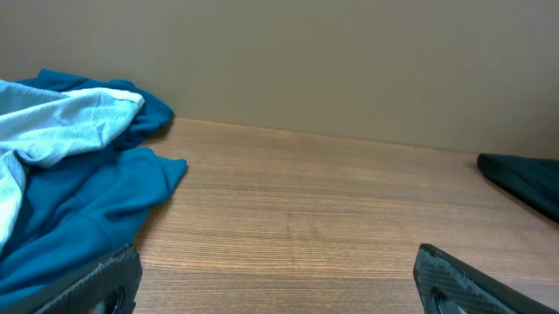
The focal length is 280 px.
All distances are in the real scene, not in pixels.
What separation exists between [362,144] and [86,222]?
0.545m

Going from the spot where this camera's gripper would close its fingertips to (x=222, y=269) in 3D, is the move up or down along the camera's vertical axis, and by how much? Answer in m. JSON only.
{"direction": "down", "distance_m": 0.082}

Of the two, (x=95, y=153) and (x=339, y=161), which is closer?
(x=95, y=153)

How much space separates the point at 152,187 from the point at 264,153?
0.222 m

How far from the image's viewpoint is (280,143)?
0.578 meters

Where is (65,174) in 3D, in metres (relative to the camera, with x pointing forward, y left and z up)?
(0.312, 0.239, -0.018)

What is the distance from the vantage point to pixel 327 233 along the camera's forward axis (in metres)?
0.372

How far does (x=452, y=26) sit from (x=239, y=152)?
1.559 ft

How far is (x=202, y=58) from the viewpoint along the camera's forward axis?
0.539 m

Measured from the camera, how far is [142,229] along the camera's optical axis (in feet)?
1.049

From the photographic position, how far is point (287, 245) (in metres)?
0.341

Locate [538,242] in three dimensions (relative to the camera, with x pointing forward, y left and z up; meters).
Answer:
(0.435, -0.401, -0.132)

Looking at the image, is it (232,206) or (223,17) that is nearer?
(232,206)

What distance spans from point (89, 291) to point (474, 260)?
446 mm

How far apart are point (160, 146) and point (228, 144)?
0.391 feet

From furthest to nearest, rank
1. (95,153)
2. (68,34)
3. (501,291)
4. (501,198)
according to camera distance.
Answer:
(501,198)
(68,34)
(95,153)
(501,291)

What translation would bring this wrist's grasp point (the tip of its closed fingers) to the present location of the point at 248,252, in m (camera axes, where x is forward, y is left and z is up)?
(0.225, 0.035, -0.074)

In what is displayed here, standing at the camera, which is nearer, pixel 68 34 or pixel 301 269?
pixel 301 269

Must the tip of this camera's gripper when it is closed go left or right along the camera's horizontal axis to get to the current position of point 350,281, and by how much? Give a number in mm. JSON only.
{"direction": "right", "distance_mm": 79}

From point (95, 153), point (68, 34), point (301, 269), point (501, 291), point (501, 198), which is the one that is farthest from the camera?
point (501, 198)

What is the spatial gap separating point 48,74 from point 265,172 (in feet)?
1.420

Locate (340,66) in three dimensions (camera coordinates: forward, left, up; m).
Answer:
(0.570, -0.121, 0.184)

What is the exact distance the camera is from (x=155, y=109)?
54.0 centimetres

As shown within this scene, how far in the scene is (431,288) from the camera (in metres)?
0.086

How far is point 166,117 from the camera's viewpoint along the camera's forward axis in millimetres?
544

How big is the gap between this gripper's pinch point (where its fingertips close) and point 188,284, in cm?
21.6

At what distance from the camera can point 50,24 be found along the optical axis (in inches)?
19.25
